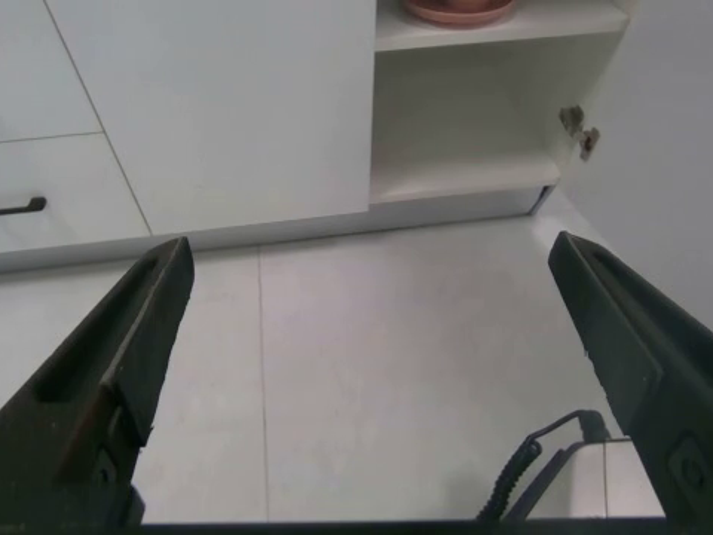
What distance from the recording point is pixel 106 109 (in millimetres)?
647

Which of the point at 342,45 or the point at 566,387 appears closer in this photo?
the point at 342,45

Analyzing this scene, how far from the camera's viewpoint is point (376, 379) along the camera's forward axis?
2.613 feet

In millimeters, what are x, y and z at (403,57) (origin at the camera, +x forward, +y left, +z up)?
(1161, -109, 498)

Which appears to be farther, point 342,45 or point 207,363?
point 207,363

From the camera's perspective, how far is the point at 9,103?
0.617 meters

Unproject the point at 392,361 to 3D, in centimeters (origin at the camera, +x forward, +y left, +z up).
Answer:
(81.9, -5.9, -15.9)

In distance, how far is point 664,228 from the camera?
730mm

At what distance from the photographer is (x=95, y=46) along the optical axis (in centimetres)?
58.5

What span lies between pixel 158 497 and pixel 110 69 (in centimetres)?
58.6

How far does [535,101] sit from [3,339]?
3.494 feet

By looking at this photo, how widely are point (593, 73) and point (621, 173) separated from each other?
167mm

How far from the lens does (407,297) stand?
901mm

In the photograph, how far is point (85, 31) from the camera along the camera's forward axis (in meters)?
0.570

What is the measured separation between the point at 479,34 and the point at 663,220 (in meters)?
0.383

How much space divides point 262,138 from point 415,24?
10.76 inches

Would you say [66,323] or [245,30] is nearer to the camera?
[245,30]

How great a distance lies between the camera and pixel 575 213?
3.486 ft

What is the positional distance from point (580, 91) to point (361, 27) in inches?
16.56

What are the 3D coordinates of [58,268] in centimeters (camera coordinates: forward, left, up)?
(91.4, 57.8, -0.2)

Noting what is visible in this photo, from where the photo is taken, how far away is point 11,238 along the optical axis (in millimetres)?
788
